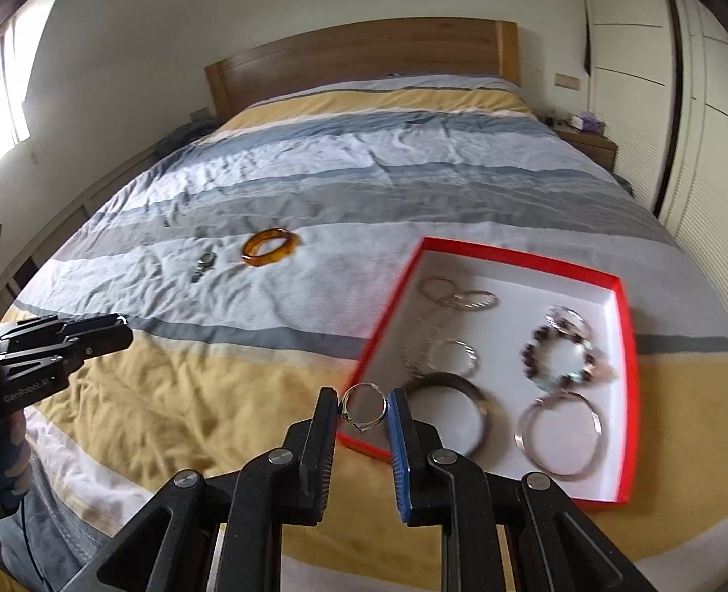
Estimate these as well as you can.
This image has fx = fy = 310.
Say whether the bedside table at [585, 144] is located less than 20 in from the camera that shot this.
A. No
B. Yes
A
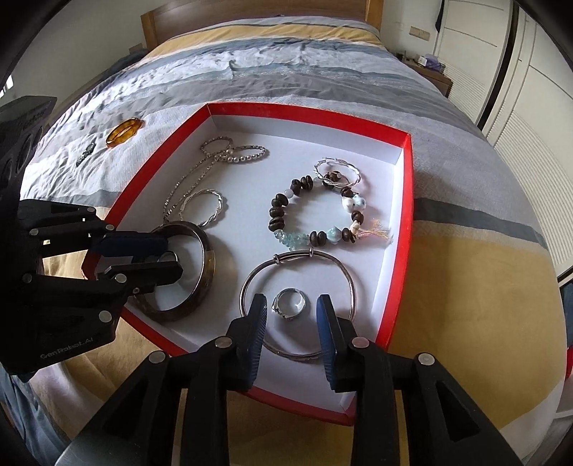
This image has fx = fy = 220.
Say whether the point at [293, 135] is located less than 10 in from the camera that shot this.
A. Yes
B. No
A
